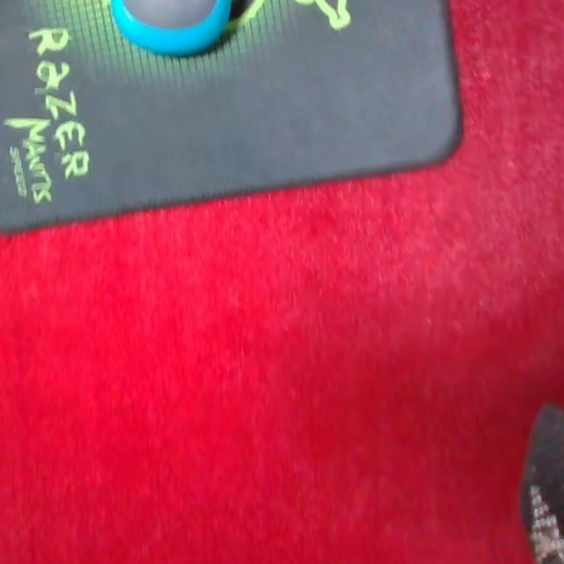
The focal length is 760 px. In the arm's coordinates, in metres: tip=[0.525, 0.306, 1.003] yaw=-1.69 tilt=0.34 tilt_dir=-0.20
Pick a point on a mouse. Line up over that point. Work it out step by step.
Mouse: pixel (170, 15)
Spot straight below the gripper: (166, 310)
Gap right in the picture ≈ 0.003 m
Gap up in the picture ≈ 0.133 m
Picture right, in the arm's axes = (cos(yaw), sin(yaw)) = (cos(-1.69), sin(-1.69)) = (-0.119, -0.993)
Picture up, in the arm's axes = (-sin(yaw), cos(yaw)) = (0.993, -0.119)
Move = gap right × picture right + gap up × picture up = 0.003 × (-0.119, -0.993) + 0.133 × (0.993, -0.119) = (0.132, -0.019) m
New position = tip + move = (0.525, 0.306) + (0.132, -0.019) = (0.657, 0.287) m
Length of the move = √(0.132² + (-0.019)²) = 0.133 m
Lined up before the move (within 0.02 m)? 0.133 ≥ 0.02, so no
